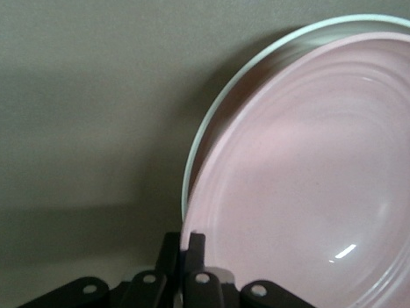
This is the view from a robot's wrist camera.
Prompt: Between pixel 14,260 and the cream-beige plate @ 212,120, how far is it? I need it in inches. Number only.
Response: 5.4

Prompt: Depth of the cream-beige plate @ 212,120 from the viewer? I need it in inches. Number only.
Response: 6.6

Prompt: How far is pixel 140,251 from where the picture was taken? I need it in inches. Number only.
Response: 8.2

